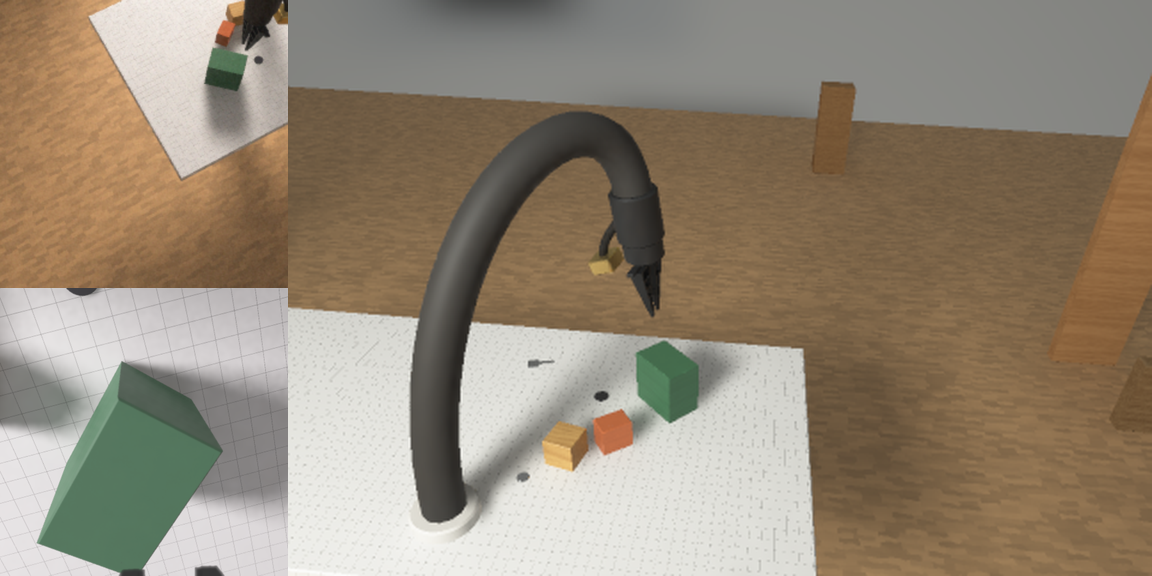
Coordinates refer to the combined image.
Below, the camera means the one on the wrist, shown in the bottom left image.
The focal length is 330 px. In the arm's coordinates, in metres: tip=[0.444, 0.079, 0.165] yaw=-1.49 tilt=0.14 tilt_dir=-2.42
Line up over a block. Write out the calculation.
Block: at (129, 474)
Spot straight below the gripper: (151, 453)
Gap right in the image ≈ -0.011 m
Gap up in the image ≈ -0.010 m
Image right, in the arm's axes = (cos(yaw), sin(yaw)) = (cos(-1.49), sin(-1.49)) = (0.081, -0.997)
Image up, in the arm's axes = (-sin(yaw), cos(yaw)) = (0.997, 0.081)
Move = gap right × image right + gap up × image up = -0.011 × (0.081, -0.997) + (-0.010) × (0.997, 0.081) = (-0.011, 0.010) m
Target = tip + move = (0.444, 0.079) + (-0.011, 0.010) = (0.433, 0.089) m
Length of the move = √((-0.011)² + 0.010²) = 0.015 m
Lined up before moving (within 0.02 m)? 0.015 < 0.02, so yes
